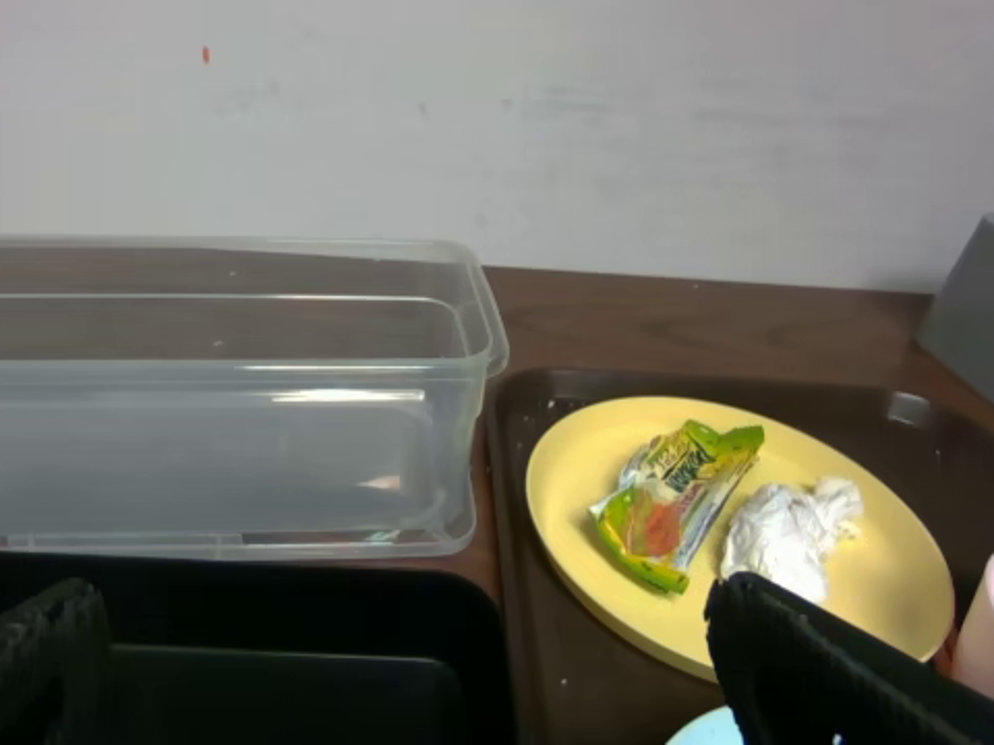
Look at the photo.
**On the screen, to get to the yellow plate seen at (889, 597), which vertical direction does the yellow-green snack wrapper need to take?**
down

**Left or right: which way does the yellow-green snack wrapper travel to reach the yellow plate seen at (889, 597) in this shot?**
right

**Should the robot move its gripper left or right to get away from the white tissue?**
left

